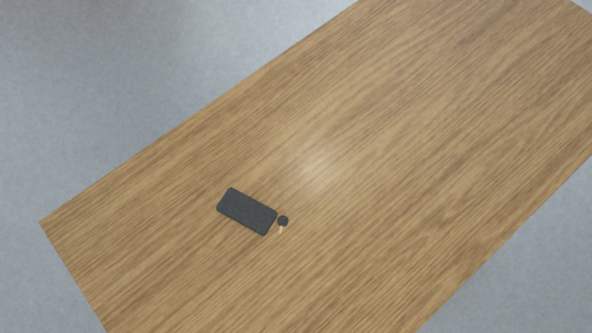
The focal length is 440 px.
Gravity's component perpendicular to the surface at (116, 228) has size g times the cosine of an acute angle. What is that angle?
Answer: 0°
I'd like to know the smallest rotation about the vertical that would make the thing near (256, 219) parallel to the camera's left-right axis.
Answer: 29°
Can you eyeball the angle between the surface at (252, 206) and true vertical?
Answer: 90°
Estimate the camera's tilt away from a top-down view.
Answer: 25°
